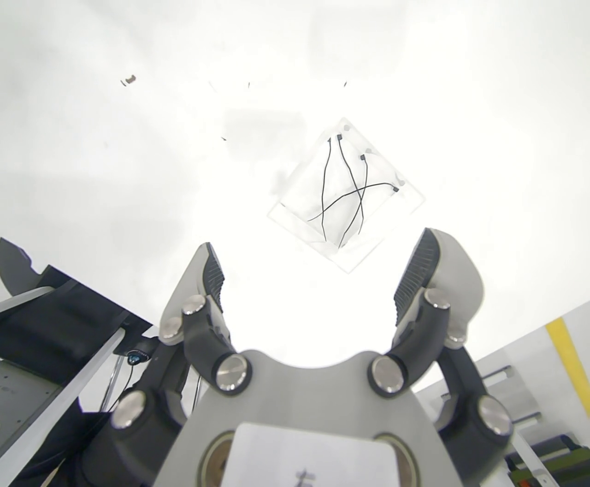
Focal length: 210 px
sensor-to-spot at (313, 301) distance = 25.6 centimeters
3D distance between the spot at (364, 175) and the spot at (185, 287) = 16.8 centimeters
the spot at (474, 67)/the spot at (456, 393) farther from lens = the spot at (474, 67)
depth reading for the spot at (457, 377) = 7.1 centimeters
depth of the spot at (364, 175) = 19.7 centimeters
